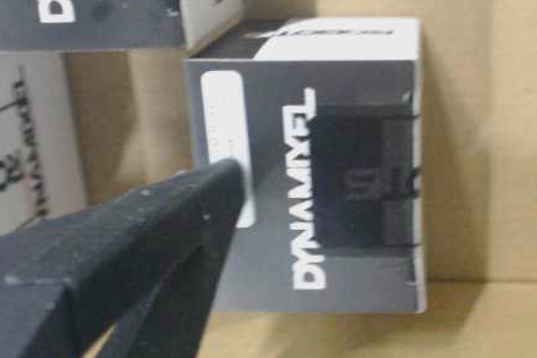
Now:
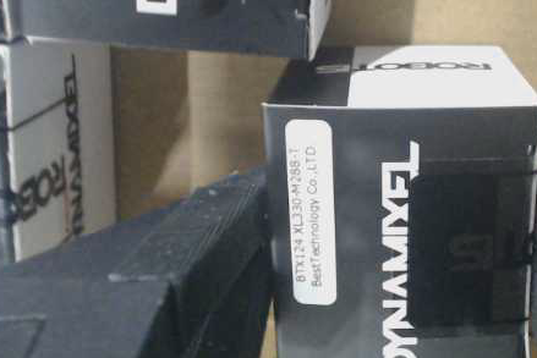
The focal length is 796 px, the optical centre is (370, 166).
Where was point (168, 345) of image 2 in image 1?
on the gripper
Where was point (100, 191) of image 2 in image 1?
[65, 179]
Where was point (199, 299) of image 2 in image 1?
on the gripper
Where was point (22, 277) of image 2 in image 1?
on the gripper
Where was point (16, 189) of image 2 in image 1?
out of view
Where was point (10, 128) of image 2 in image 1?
out of view
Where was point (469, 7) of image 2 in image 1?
out of view
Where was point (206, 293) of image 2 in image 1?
on the gripper
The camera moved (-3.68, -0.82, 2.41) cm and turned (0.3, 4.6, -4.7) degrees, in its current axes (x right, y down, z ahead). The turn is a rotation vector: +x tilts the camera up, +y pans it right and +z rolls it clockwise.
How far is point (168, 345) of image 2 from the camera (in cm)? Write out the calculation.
In image 1: it moves with the camera, so can't triangulate
Depth ≈ 9.3 cm
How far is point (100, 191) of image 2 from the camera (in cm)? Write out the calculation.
In image 1: (65, 179)
Lens distortion: small
With the camera's turn undone = (65, 179) rotated by (-0.3, -4.6, 4.7) degrees = (-11, 155)
Parallax in x = -11 - 100 = -111 px
Pixels from centre = -11 - 370 = -381 px
Depth = (focal length * move right - pixels from centre * move ahead) / parallax = (796 * (-3.68) - (-381) * 2.41) / (-111) = (-2929.28 - (-918.21)) / (-111) = -2011.07 / (-111) = 18.1 cm
